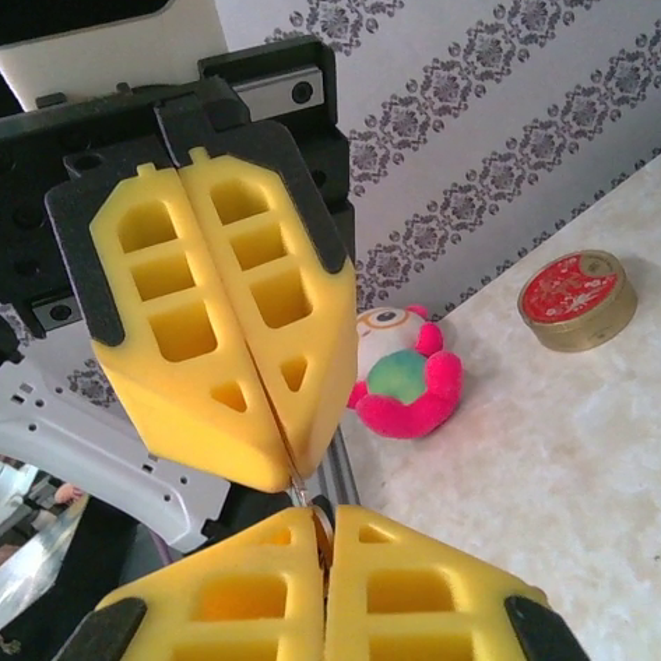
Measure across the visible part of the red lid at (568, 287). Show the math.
Real span ≈ 8.5 cm
Endpoints: (523, 310), (610, 267)
Span in the image = √((610 − 523)² + (310 − 267)²) = 97 px
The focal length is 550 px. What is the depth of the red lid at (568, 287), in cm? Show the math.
Distance from the camera = focal length × real span / span in the image = 550 × 8.5 / 97 = 48.2 cm
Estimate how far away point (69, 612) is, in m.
0.54
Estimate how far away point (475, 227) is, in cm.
71.3
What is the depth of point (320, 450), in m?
0.10
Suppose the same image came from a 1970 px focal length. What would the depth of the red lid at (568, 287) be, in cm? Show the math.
Distance from the camera = focal length × real span / span in the image = 1970 × 8.5 / 97 = 172.6 cm
